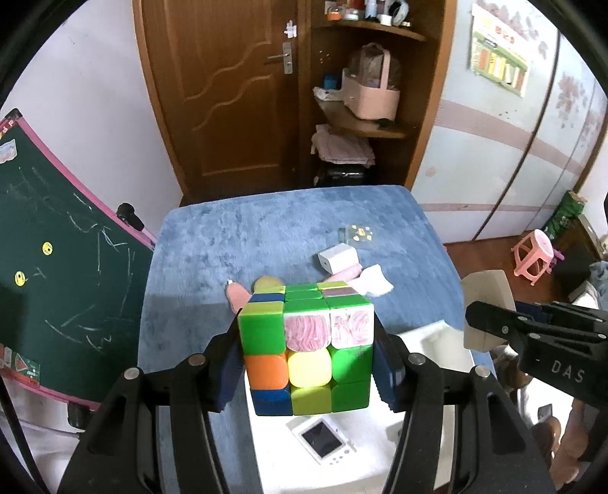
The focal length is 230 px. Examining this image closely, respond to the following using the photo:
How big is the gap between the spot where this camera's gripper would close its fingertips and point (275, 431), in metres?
0.26

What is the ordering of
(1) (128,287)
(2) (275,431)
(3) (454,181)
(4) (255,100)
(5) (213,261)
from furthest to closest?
1. (4) (255,100)
2. (3) (454,181)
3. (1) (128,287)
4. (5) (213,261)
5. (2) (275,431)

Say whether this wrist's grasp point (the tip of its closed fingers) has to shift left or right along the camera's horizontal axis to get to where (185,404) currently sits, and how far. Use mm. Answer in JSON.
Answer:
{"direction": "left", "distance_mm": 36}

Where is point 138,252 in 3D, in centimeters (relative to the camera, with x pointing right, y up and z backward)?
(-46.4, 0.3, -53.3)

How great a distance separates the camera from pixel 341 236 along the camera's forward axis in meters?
0.47

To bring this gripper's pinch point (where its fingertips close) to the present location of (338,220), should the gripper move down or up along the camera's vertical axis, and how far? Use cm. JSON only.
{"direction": "up", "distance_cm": 10.5}

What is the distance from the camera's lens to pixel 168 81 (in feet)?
2.68

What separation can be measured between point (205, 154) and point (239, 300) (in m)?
1.22

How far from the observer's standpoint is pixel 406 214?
0.51 m

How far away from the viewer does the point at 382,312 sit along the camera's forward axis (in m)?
0.37

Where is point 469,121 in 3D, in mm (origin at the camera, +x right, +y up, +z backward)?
(620, 500, -611)

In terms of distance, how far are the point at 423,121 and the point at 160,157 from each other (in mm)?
1316

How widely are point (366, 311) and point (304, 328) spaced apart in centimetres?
2.6

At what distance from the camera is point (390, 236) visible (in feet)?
1.54

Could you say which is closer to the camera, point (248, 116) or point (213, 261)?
point (213, 261)

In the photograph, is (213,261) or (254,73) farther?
(254,73)

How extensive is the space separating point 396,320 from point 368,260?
12.8cm

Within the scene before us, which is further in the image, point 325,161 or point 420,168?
point 325,161

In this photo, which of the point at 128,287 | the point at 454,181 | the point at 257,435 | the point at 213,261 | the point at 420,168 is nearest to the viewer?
the point at 257,435

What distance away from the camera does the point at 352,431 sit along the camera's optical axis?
0.851ft

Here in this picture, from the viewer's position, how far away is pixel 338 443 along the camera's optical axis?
23.3 cm

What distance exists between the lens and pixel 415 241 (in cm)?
46.1

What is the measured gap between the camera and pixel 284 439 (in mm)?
253

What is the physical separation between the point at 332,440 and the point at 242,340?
0.26 meters

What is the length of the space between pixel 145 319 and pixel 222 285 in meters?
0.17

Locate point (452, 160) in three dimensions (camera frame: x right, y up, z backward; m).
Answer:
(0.611, 0.384, -0.769)

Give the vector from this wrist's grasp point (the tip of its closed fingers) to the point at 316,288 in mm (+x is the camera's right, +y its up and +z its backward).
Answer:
(7, 15, -3)
